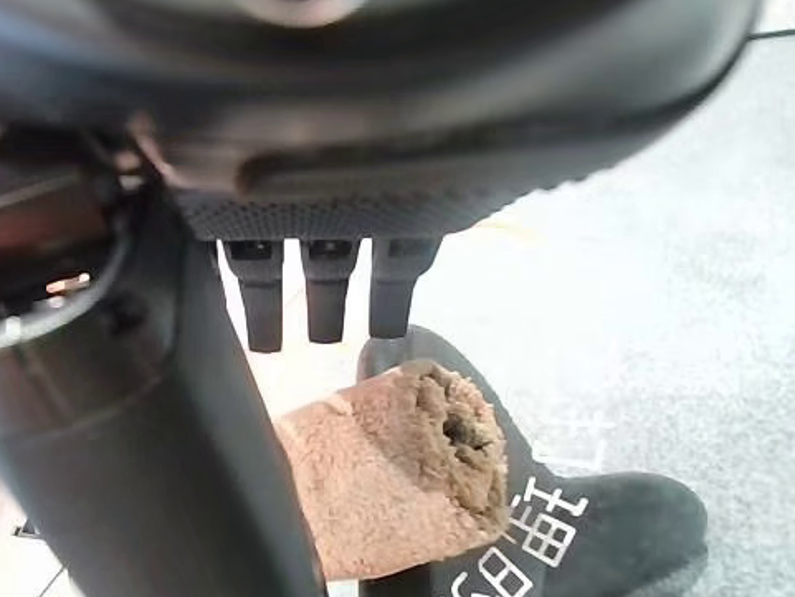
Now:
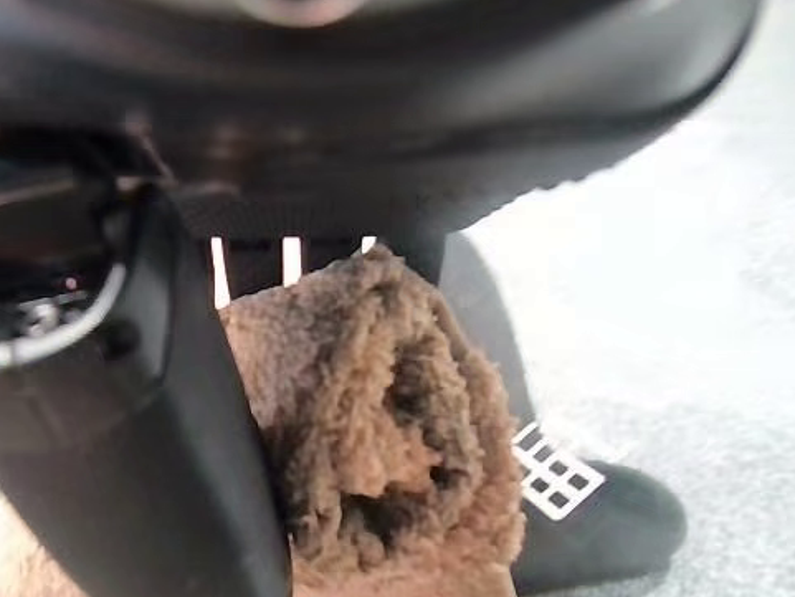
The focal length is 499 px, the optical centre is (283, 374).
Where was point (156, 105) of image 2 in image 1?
on the gripper
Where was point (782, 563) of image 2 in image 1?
out of view
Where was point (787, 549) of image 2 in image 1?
out of view
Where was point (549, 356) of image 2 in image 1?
[537, 382]
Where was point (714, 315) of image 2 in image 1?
[665, 310]
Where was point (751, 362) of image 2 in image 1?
[710, 344]
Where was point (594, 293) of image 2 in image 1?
[556, 316]
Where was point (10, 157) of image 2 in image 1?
on the gripper
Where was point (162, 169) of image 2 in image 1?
on the gripper
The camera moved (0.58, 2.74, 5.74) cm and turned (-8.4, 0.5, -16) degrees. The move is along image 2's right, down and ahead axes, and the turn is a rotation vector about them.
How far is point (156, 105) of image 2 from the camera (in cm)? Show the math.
Match in image 1: it moves with the camera, so can't triangulate
Depth: about 5.0 cm
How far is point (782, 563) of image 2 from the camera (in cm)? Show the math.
Match in image 1: out of view, so can't triangulate
Depth: about 36.3 cm
